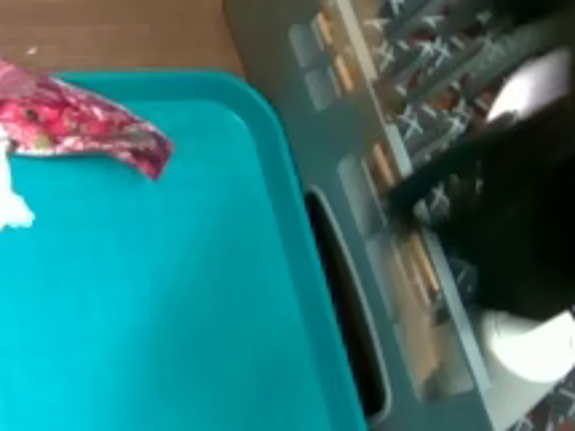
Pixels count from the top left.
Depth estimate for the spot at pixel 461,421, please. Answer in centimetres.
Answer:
Roughly 50.4 cm.
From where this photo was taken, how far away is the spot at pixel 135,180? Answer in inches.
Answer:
Roughly 21.3 in.
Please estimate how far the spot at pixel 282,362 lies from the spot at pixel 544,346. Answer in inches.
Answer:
Roughly 6.0 in.
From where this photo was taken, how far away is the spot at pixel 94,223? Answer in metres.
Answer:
Roughly 0.516 m.
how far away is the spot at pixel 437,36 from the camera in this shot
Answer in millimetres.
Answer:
Roughly 700 mm.
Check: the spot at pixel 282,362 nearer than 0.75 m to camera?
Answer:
Yep.
